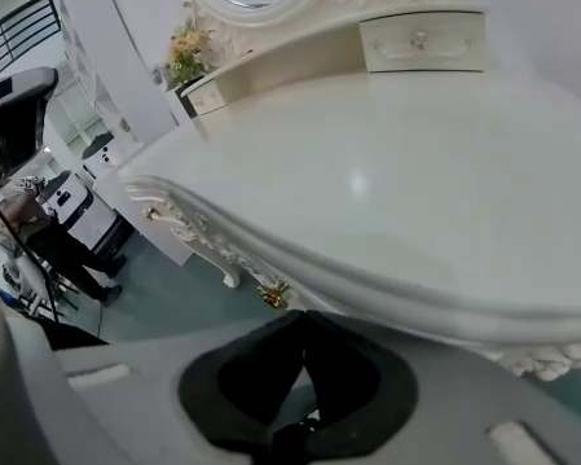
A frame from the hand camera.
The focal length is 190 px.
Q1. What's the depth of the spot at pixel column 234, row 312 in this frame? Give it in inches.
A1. about 38.0 in

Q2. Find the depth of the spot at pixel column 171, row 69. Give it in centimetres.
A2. about 53.9 cm

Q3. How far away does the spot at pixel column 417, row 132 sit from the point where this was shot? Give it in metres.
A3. about 0.104 m

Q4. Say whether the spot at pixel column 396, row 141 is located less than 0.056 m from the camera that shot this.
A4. nope

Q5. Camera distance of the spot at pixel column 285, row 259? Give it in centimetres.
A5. about 8.4 cm

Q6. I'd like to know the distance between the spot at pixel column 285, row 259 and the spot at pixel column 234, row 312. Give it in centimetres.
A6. about 100.9 cm

